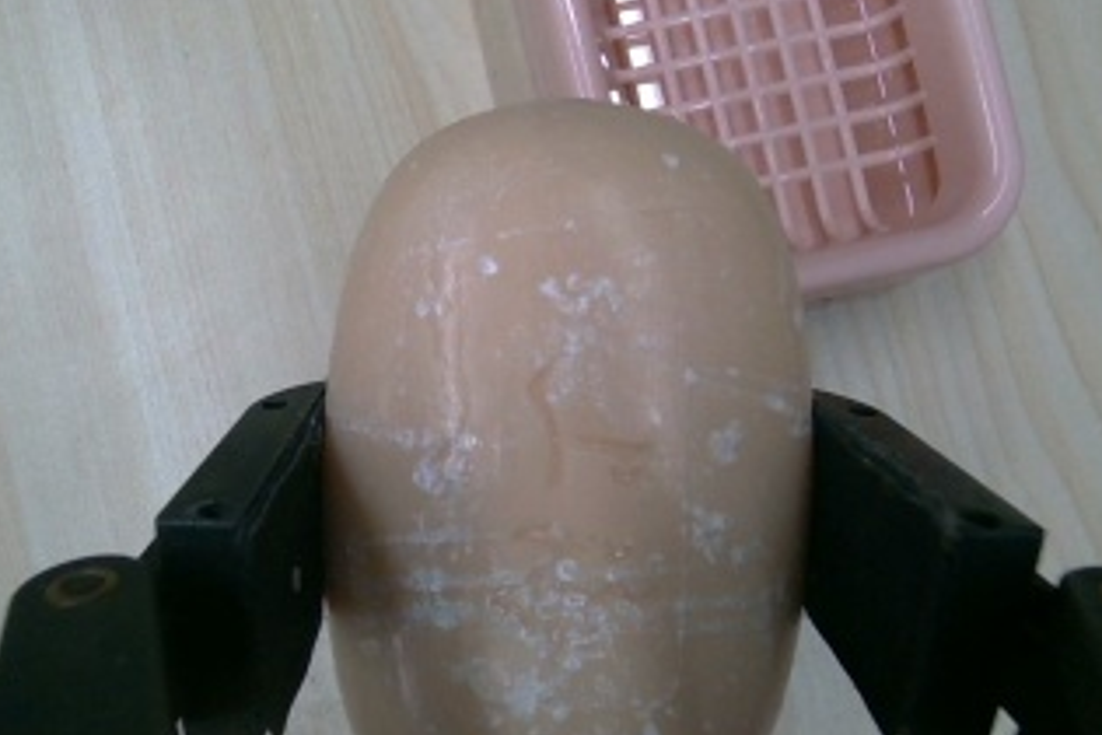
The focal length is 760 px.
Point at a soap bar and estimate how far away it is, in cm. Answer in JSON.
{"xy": [568, 456], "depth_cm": 7.1}
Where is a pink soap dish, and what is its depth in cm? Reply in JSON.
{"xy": [820, 57], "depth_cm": 16.8}
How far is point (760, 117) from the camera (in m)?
0.167
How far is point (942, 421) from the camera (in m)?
0.180
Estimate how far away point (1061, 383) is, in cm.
18.1
